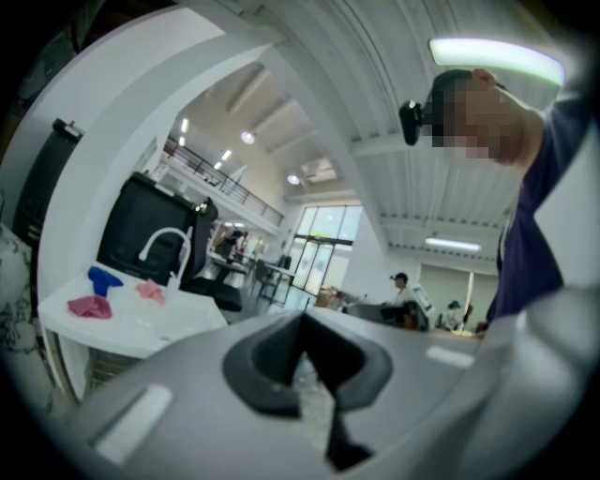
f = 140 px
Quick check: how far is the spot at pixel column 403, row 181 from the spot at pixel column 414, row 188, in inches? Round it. 10 in.
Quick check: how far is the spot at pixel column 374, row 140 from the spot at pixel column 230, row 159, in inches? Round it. 238 in.
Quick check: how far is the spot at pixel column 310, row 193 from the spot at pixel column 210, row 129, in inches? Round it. 207 in.
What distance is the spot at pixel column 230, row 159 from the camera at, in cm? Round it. 526 cm.
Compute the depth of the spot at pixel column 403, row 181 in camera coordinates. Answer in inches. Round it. 71 in.
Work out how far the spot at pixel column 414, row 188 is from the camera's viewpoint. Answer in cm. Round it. 180 cm.
